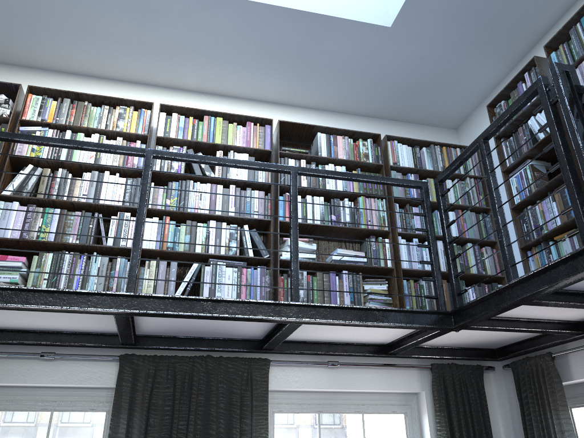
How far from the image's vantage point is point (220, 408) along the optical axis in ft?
10.2

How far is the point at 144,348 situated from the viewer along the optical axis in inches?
126

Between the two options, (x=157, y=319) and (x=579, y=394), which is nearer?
(x=157, y=319)

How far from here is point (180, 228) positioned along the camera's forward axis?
3.37 meters

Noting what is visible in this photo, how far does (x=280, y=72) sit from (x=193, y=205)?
1324mm

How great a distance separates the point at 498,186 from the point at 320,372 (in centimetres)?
174

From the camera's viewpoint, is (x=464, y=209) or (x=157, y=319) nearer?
(x=157, y=319)

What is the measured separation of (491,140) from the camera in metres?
4.19

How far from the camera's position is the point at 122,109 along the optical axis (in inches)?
144

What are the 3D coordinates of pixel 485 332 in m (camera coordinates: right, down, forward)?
(1.24, 0.86, 3.25)

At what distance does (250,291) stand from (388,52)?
2053 mm

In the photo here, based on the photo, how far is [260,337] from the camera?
3.32m

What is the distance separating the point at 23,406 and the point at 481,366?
3037mm

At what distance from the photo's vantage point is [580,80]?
296cm

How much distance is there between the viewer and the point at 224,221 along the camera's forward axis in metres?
3.54

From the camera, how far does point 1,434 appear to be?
2968 mm

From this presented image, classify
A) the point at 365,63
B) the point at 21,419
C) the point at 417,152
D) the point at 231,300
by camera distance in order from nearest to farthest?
the point at 231,300
the point at 21,419
the point at 365,63
the point at 417,152

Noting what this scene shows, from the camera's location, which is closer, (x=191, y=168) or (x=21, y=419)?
(x=21, y=419)

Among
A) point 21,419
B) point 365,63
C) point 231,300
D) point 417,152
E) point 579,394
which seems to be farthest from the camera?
point 417,152

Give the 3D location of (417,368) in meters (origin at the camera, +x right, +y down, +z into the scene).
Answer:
(0.90, 1.22, 3.62)

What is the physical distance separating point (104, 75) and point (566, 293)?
11.6 feet

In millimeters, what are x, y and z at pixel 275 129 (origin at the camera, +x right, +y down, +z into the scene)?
(-129, -547, 4008)

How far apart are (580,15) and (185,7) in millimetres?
2490
